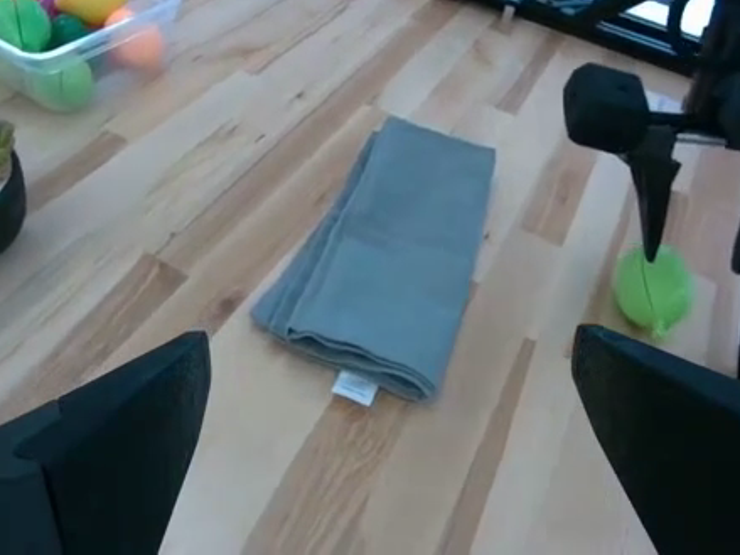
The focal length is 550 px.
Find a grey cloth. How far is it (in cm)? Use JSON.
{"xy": [364, 301], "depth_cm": 36.2}
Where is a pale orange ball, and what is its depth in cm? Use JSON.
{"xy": [140, 43], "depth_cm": 49.9}
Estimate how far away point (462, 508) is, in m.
0.30
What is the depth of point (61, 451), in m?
0.06
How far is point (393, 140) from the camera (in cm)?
45.5
